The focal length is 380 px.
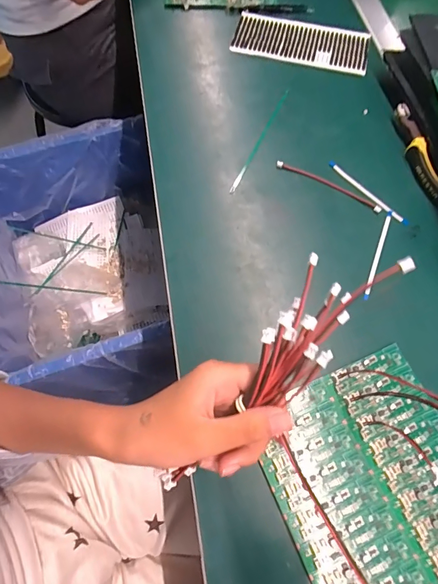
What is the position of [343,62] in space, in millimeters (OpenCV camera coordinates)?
(176, -325, 536)

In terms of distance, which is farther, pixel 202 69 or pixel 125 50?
pixel 125 50

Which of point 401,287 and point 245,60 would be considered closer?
point 401,287

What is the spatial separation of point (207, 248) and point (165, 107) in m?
0.204

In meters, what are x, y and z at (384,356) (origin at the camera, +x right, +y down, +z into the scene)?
(0.160, 0.062, 0.366)

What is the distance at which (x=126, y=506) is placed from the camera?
42.9cm

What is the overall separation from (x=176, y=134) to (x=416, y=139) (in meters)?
0.288

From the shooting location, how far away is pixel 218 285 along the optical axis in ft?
1.340

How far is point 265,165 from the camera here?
458mm

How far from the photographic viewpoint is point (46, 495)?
1.304ft

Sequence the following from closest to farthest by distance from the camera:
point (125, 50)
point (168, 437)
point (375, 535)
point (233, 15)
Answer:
1. point (168, 437)
2. point (375, 535)
3. point (233, 15)
4. point (125, 50)

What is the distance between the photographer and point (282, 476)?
323 millimetres

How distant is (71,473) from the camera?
42.5 cm

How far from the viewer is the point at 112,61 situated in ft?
2.390

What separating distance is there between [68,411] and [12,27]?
2.337ft

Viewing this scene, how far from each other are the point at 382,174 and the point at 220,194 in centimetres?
20.2

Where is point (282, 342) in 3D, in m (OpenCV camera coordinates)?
(0.038, 0.030, 0.224)

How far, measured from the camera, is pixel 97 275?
71.0cm

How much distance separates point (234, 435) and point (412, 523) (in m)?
0.204

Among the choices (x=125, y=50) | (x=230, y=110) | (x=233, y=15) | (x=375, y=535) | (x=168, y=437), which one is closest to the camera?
(x=168, y=437)

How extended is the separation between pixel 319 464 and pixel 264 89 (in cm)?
46.1

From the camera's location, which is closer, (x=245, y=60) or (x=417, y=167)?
(x=417, y=167)

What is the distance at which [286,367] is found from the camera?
229 millimetres
